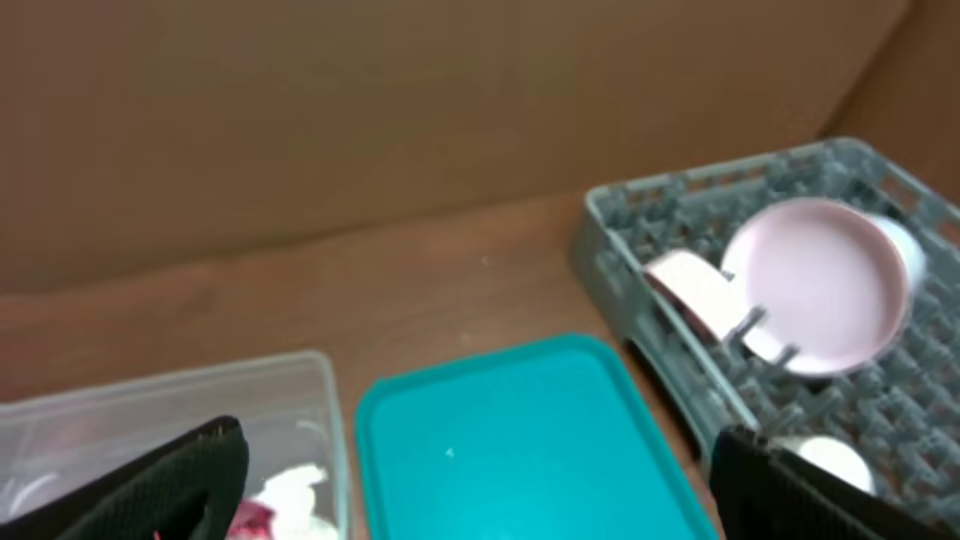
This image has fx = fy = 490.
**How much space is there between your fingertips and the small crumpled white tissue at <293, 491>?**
39.5 centimeters

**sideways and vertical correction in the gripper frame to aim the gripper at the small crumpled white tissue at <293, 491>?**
16.2 centimeters left, 28.4 centimeters down

